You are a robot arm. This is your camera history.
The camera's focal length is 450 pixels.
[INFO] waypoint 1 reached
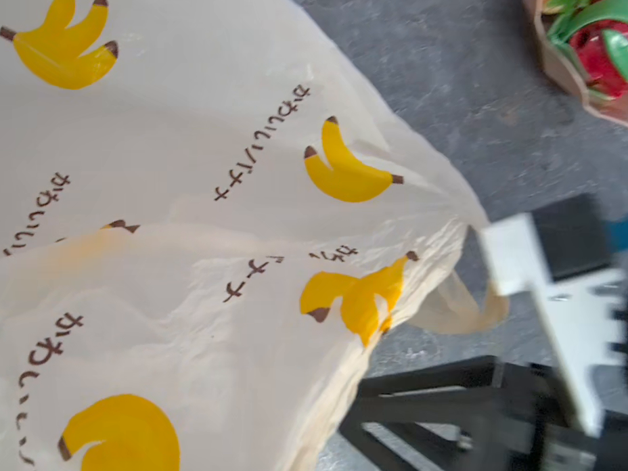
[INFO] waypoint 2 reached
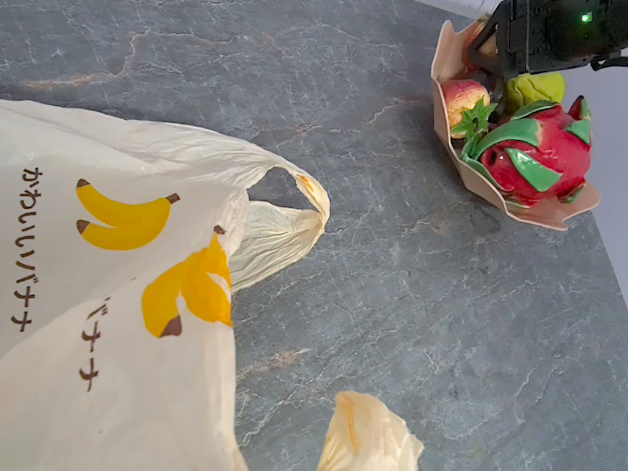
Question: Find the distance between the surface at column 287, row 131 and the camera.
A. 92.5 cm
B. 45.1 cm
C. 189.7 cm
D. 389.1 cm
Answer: B. 45.1 cm

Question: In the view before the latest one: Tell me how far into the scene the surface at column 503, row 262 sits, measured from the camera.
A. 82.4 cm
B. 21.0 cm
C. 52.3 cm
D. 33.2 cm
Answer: B. 21.0 cm

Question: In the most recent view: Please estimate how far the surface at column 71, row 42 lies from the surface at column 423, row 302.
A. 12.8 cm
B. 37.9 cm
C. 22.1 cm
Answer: B. 37.9 cm

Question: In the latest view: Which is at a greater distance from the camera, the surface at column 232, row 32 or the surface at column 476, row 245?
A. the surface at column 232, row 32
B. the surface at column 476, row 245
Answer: B. the surface at column 476, row 245

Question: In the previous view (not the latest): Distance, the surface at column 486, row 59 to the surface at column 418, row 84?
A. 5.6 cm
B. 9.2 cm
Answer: B. 9.2 cm

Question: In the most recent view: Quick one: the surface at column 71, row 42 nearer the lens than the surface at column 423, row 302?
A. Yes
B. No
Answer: A. Yes

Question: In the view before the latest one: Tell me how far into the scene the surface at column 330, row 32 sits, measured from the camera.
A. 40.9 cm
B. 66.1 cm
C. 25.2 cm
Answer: A. 40.9 cm

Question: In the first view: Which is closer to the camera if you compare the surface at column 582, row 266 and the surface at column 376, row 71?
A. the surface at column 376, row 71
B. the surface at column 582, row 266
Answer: B. the surface at column 582, row 266

